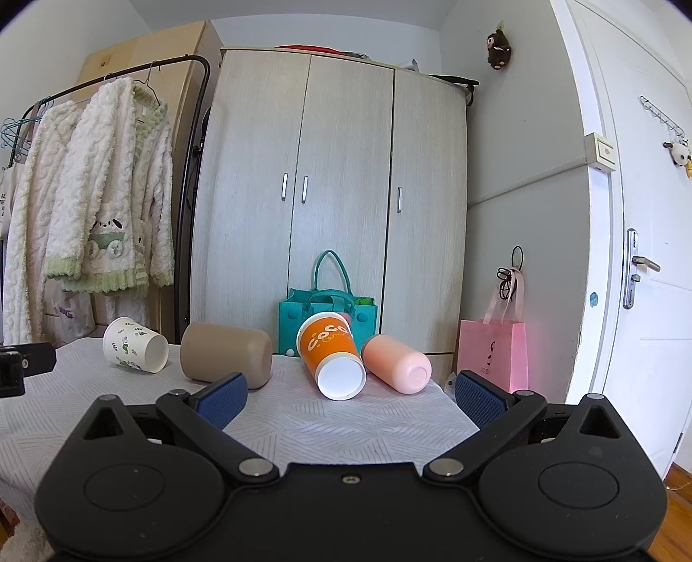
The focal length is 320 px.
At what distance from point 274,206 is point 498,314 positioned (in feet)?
2.732

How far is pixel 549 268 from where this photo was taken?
776 mm

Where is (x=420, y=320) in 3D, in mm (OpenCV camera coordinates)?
(274, 74, 1240)

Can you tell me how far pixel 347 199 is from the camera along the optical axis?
111.7 centimetres

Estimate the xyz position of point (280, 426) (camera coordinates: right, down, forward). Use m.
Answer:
(-0.068, 0.121, 0.289)

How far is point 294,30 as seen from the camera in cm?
144.6

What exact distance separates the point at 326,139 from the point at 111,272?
2.776ft

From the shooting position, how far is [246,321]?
3.551 ft

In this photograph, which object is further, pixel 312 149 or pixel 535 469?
pixel 312 149

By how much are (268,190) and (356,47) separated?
4.271 ft

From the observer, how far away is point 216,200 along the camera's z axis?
1.008m

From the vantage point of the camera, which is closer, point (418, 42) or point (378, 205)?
point (378, 205)

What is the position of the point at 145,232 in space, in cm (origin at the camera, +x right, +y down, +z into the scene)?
(-66.2, -22.5, 87.6)

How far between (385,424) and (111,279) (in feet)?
2.555

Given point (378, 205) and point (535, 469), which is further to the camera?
point (378, 205)

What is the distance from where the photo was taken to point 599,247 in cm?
61.6

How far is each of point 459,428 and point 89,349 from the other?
543mm

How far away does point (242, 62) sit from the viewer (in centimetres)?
93.7

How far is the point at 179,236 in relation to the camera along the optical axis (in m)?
1.006

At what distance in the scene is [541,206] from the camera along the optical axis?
803 millimetres

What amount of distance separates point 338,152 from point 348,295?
1.771 ft

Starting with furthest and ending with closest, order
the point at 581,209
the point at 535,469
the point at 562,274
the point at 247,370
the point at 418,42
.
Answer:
the point at 418,42, the point at 562,274, the point at 581,209, the point at 247,370, the point at 535,469

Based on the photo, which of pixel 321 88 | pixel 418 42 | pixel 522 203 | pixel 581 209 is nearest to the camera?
pixel 581 209
